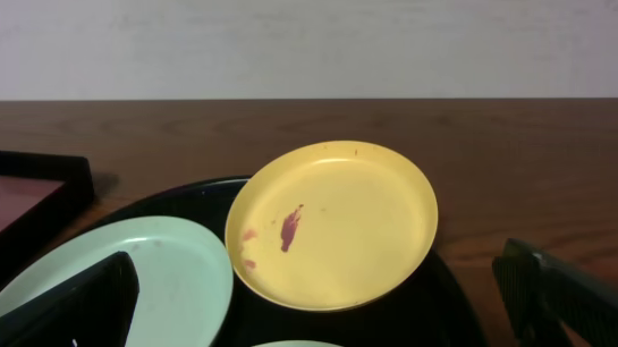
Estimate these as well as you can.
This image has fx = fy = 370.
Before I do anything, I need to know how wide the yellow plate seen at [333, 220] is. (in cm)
approx. 18.0 cm

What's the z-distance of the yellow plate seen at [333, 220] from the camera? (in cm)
approx. 33.3 cm

